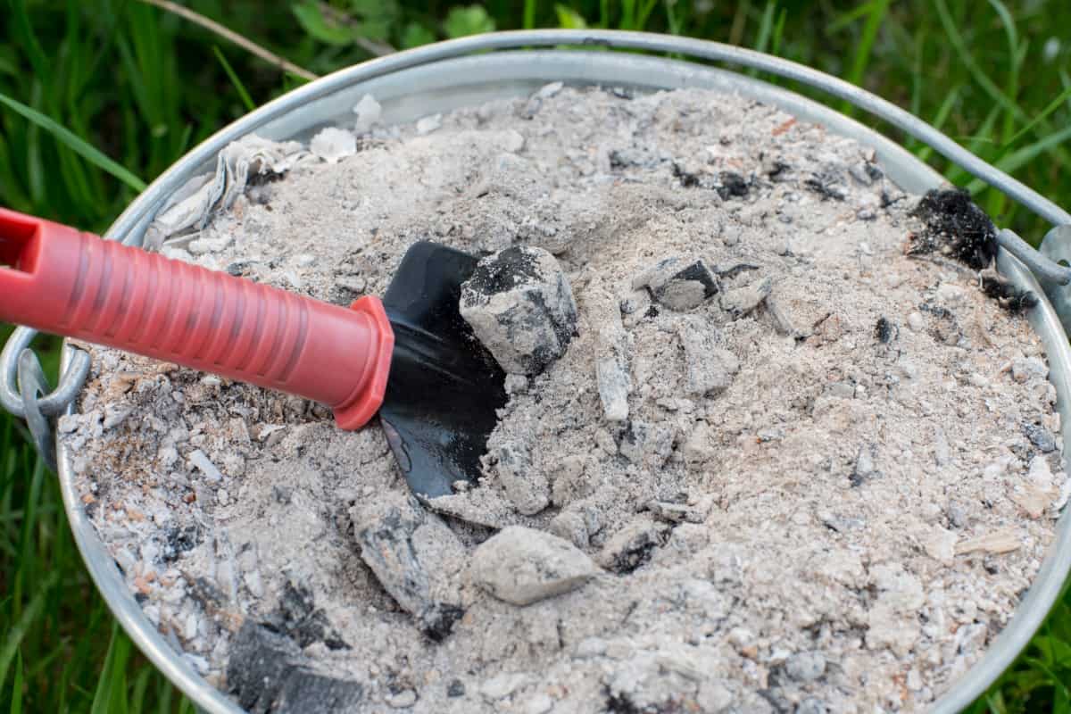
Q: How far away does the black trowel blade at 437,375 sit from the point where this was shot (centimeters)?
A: The black trowel blade at 437,375 has a depth from the camera of 48.0 cm.
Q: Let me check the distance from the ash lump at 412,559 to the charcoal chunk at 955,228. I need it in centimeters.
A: From the ash lump at 412,559 to the charcoal chunk at 955,228 it is 21.2 cm.
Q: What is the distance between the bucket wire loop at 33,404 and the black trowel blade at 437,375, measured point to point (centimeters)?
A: The black trowel blade at 437,375 lies at a distance from the bucket wire loop at 33,404 of about 12.1 cm.
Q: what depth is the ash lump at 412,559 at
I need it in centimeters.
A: In camera coordinates, the ash lump at 412,559 has a depth of 43.9 cm.
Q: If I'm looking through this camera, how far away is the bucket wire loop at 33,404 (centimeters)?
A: From the lens, the bucket wire loop at 33,404 is about 44.4 cm away.
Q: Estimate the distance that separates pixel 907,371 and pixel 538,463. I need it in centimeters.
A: Measured point to point, pixel 907,371 and pixel 538,463 are 11.8 cm apart.
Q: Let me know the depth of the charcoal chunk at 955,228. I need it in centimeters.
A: The charcoal chunk at 955,228 appears at a camera distance of 50.6 cm.
